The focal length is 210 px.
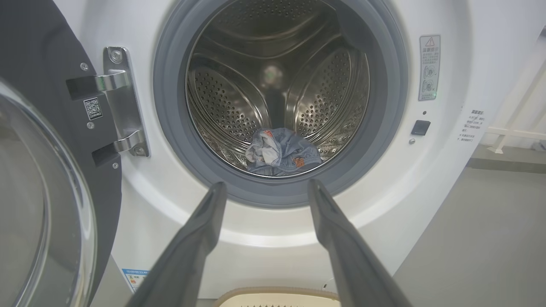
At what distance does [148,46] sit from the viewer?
0.228 metres

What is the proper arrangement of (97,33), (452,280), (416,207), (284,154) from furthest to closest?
(452,280), (284,154), (416,207), (97,33)

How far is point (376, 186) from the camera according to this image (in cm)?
34.8

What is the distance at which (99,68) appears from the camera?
22.8 cm

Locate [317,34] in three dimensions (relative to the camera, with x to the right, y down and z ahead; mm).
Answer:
(111, -332, 518)

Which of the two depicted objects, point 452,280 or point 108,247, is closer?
point 108,247

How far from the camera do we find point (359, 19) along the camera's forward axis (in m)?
0.227

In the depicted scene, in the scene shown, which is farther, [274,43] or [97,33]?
[274,43]

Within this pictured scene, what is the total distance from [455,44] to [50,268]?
47.8 cm

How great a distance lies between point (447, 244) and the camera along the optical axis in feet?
2.359

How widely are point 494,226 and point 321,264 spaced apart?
909mm

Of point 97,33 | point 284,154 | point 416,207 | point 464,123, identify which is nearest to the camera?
point 97,33

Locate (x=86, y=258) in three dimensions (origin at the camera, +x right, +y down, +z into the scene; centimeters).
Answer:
(-13.0, 6.5, 13.8)

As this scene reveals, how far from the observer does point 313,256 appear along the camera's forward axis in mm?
406

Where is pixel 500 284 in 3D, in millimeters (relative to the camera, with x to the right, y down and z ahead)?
(691, 363, 589)

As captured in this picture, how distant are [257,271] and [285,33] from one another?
560 millimetres

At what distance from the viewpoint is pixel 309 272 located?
432mm

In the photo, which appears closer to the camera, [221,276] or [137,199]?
[137,199]

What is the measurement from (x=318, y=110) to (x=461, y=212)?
2.691 feet

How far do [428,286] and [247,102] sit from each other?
29.13 inches

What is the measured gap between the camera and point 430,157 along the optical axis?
311 mm

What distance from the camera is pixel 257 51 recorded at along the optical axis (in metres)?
0.542

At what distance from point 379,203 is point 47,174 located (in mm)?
418
